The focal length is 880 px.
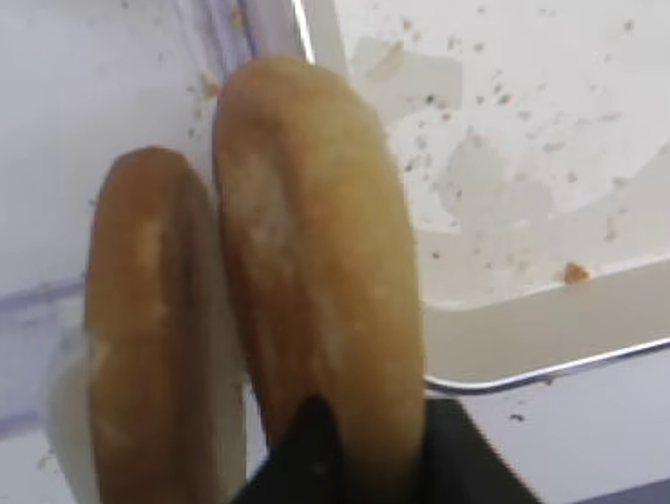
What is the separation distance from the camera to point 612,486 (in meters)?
0.26

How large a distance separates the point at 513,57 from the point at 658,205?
0.06 m

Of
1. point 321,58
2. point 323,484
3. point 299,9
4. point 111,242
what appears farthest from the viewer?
point 321,58

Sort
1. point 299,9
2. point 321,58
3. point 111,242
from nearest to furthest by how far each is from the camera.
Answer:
point 111,242, point 299,9, point 321,58

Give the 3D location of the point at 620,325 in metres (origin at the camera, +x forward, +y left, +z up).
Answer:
(0.212, -0.069, -0.018)

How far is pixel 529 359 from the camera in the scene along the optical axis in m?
0.21

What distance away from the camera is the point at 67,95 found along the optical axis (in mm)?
199

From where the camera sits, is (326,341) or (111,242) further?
(111,242)

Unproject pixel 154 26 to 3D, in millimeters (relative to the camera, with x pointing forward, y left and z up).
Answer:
(195, 39, 49)

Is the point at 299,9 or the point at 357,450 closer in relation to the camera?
the point at 357,450

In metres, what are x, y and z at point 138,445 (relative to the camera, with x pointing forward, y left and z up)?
(0.131, 0.029, -0.028)

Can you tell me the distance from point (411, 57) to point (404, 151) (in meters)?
0.02

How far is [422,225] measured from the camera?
21.6 cm

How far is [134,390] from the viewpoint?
0.13 metres

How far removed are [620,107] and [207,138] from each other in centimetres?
9.8

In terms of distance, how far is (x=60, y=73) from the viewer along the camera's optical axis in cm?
19.7

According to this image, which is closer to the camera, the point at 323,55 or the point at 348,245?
the point at 348,245

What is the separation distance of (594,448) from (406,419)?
0.17 metres

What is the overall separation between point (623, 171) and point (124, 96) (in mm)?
120

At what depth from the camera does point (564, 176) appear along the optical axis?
0.21 meters

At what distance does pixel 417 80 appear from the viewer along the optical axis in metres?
0.20

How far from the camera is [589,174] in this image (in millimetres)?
215
